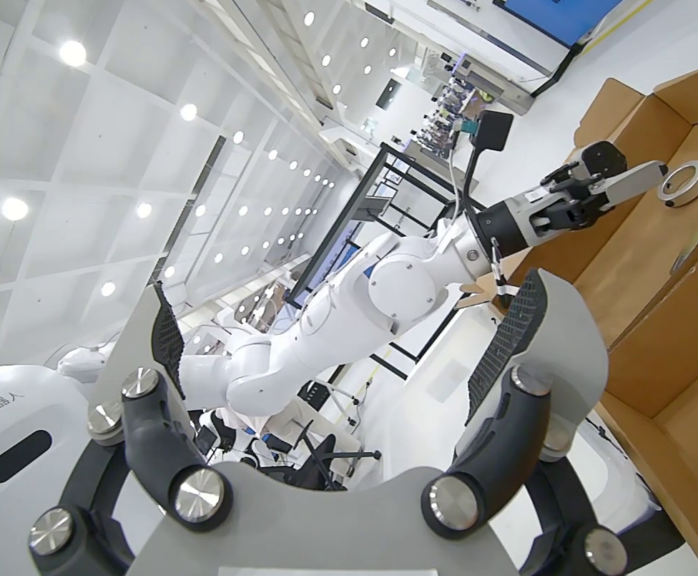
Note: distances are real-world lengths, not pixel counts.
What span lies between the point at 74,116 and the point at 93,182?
0.676 metres

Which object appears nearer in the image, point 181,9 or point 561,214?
point 561,214

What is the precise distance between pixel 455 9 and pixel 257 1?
7.634 feet

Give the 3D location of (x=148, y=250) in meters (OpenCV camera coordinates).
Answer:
(-2.508, -0.480, 4.301)

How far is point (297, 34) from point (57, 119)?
2784 millimetres

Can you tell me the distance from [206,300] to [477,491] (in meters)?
5.941

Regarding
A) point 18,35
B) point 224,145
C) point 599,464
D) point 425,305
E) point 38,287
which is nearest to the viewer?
point 599,464

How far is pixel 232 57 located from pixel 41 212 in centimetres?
249.9

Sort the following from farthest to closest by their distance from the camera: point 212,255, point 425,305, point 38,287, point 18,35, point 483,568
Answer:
1. point 212,255
2. point 38,287
3. point 18,35
4. point 425,305
5. point 483,568

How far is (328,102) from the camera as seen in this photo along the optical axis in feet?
15.888

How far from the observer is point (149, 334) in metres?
0.093

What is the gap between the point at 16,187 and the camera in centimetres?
265.4

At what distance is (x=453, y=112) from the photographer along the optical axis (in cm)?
420.3

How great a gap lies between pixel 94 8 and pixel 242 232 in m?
3.380

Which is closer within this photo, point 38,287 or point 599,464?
point 599,464

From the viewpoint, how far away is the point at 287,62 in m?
4.223

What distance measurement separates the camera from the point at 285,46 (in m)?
4.084

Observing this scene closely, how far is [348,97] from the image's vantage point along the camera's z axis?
4.769 m

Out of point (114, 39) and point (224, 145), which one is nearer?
point (114, 39)

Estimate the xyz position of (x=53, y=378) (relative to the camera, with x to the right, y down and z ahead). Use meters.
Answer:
(-0.386, 0.119, 0.451)

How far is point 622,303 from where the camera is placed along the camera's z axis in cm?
34.0

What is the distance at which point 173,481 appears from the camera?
0.065 meters

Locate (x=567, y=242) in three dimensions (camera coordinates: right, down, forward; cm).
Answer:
(27.8, -5.8, 42.0)
